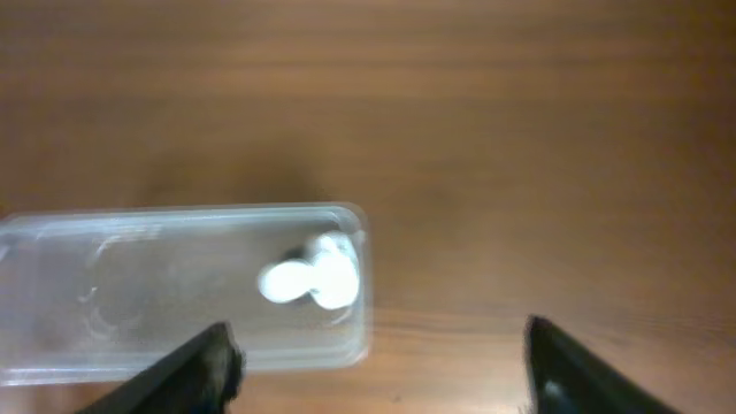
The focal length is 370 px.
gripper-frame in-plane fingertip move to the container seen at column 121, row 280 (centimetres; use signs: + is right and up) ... (-26.9, -17.2)
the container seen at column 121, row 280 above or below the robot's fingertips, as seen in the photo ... above
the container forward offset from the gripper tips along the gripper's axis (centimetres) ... 26.1
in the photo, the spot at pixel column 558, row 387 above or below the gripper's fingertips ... below
